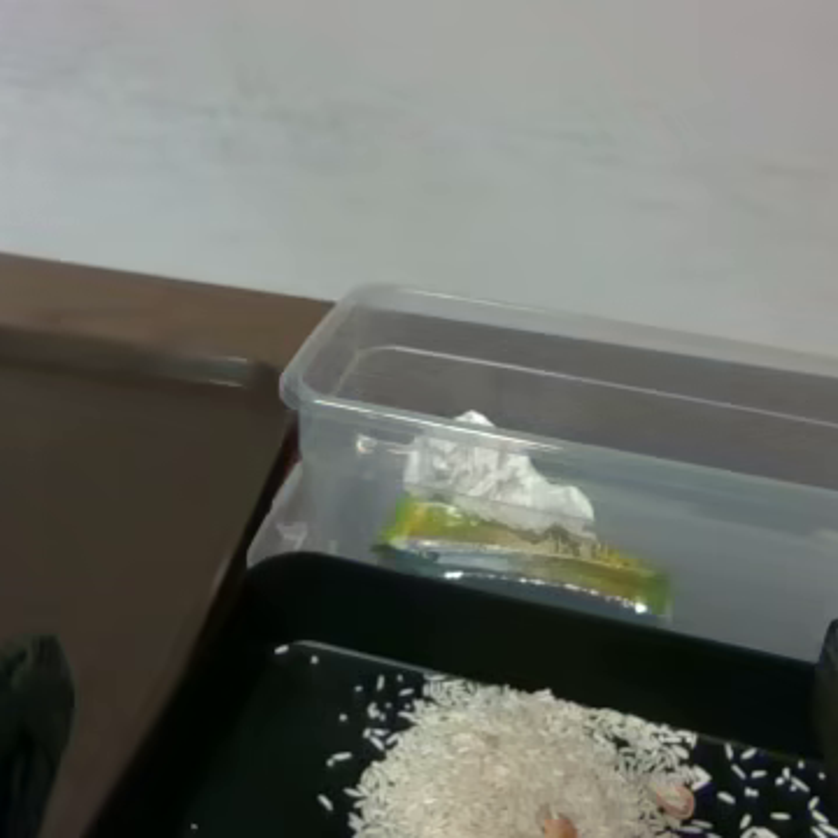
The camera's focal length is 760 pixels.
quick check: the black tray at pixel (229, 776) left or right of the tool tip left
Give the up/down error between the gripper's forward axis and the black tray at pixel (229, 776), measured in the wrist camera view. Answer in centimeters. down by 14.9
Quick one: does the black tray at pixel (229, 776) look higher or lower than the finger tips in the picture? lower
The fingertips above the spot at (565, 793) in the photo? yes
